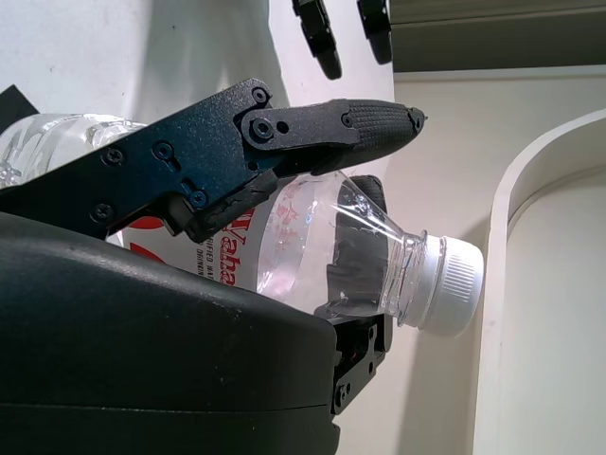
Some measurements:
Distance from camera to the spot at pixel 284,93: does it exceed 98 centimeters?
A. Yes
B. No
B.
